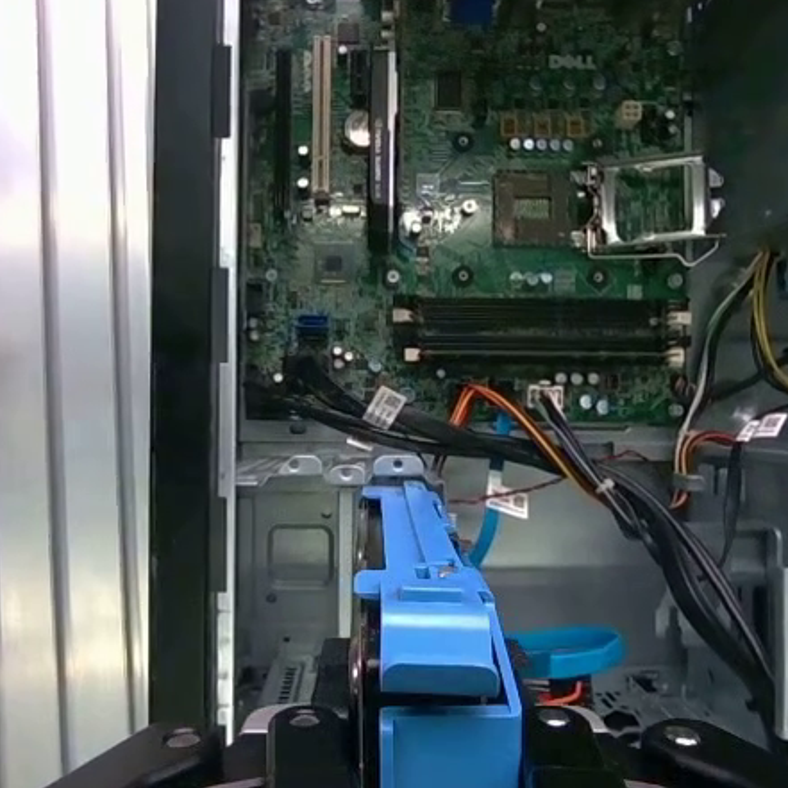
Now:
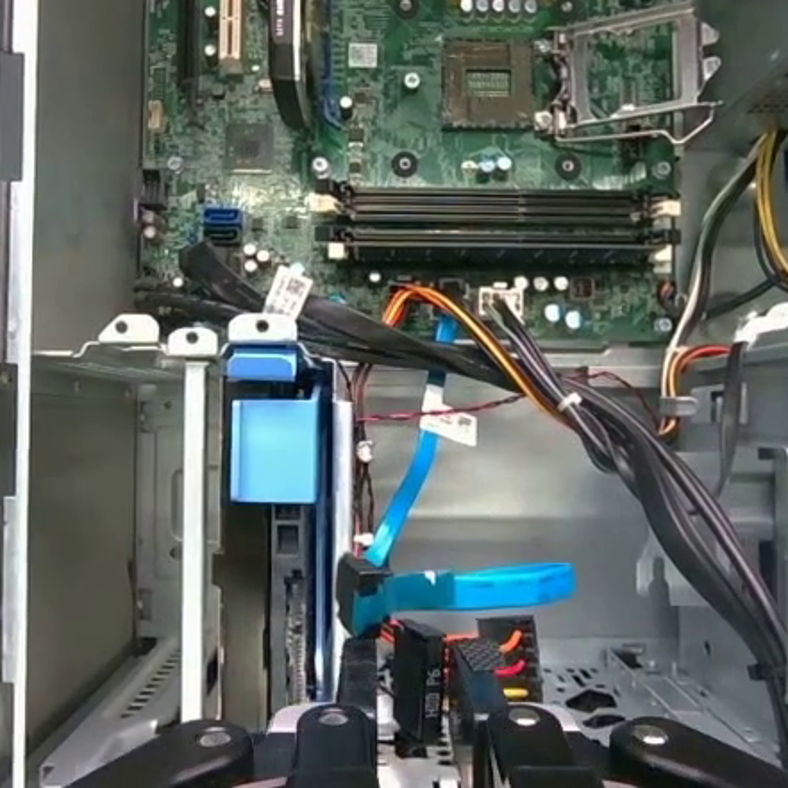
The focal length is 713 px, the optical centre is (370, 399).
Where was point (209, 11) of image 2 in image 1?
[302, 150]
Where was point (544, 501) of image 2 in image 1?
[577, 552]
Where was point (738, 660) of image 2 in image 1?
[736, 688]
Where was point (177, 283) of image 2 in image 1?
[277, 378]
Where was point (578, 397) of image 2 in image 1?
[611, 482]
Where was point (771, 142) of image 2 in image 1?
[765, 260]
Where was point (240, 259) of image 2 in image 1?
[328, 357]
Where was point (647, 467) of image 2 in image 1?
[667, 541]
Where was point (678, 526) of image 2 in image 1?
[690, 590]
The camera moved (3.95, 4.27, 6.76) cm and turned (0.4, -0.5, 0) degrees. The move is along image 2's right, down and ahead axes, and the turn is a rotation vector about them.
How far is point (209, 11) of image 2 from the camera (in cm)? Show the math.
Match in image 1: (302, 150)
Lens distortion: small
Without the rotation = (302, 150) rotated by (-0.4, 0.5, 0) degrees = (308, 156)
Parallax in y = 156 - 11 = 145 px
Pixels from centre = 156 - 399 = -243 px
Depth = (focal length × move down - pixels from centre × move ahead) / parallax = (713 × 4.27 - (-243) × 6.76) / 145 = (3044.51 - (-1642.68)) / 145 = 4687.19 / 145 = 32.3 cm
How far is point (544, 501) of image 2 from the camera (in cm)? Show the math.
Match in image 1: (577, 552)
Lens distortion: small
Without the rotation = (577, 552) rotated by (-0.4, 0.5, 0) degrees = (584, 558)
Parallax in y = 558 - 501 = 57 px
Pixels from centre = 558 - 399 = 159 px
Depth = (focal length × move down - pixels from centre × move ahead) / parallax = (713 × 4.27 - 159 × 6.76) / 57 = (3044.51 - 1074.84) / 57 = 1969.67 / 57 = 34.6 cm
